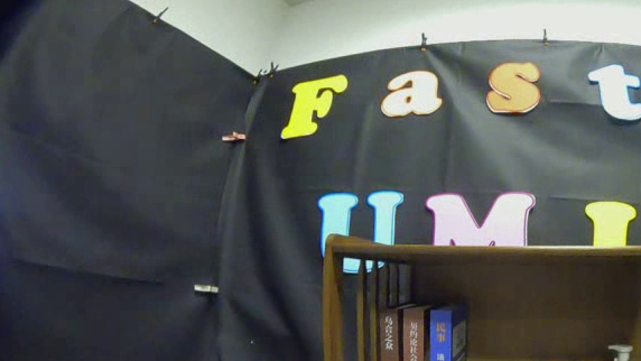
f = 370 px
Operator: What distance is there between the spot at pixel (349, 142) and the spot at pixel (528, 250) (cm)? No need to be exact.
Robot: Around 106 cm.
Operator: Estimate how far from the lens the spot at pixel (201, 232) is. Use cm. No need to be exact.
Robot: Around 147 cm.
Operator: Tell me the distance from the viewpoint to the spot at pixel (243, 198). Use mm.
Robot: Around 1585 mm.
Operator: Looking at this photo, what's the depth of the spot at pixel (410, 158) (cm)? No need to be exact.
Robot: Around 122 cm.
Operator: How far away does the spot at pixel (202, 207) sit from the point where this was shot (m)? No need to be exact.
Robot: Around 1.50 m.
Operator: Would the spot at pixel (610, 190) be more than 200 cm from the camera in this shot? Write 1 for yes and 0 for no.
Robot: 0
